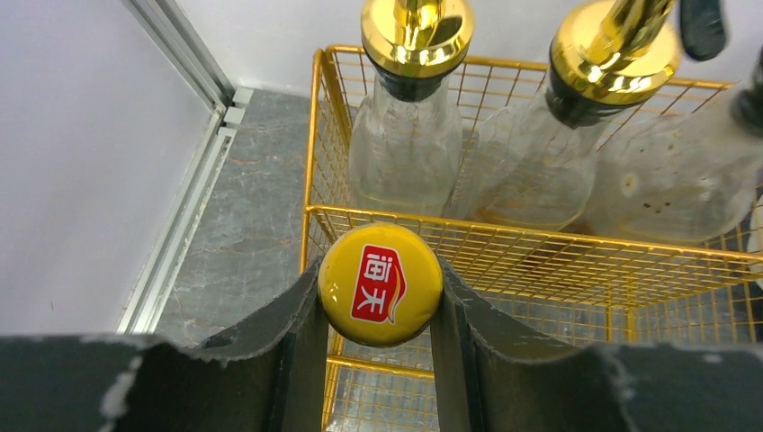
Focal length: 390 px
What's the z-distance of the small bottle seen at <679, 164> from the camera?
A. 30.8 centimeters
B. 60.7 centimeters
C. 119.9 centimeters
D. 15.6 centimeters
D.
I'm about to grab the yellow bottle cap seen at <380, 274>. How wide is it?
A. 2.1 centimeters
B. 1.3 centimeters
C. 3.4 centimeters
C.
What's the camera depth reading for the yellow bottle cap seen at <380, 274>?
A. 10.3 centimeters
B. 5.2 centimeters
A.
